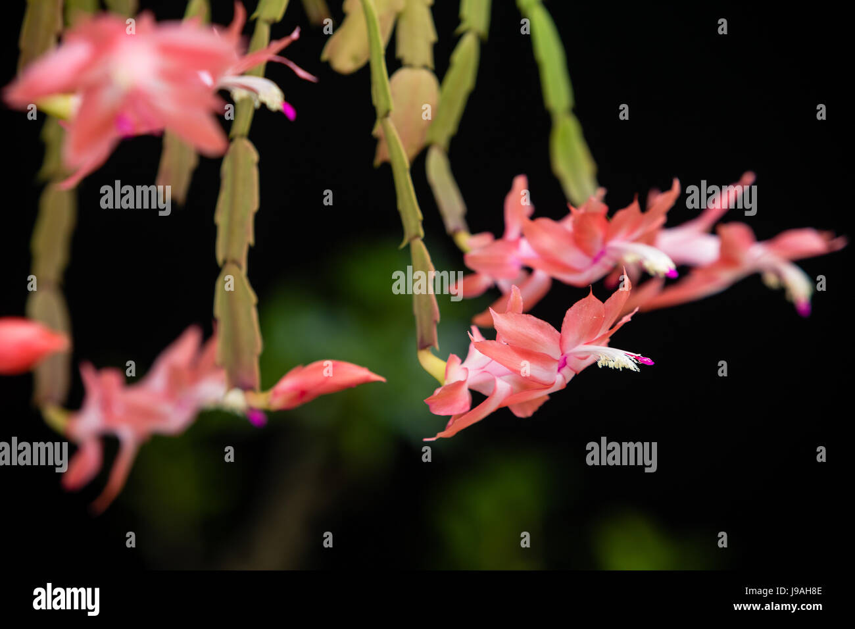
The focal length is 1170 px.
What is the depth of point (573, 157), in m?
0.410
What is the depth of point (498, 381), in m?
0.312
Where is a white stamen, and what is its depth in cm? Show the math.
Position in the image: (643, 256)
Opposite edges: (609, 244), (675, 268)
Apparent size = √((675 − 609)² + (268 − 244)²) = 70 px
True size ≈ 2.0 cm
Distance from the camera = focal length × true size ÷ apparent size = 1170 × 2.0 ÷ 70 = 33.4 cm
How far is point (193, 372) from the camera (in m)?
0.376
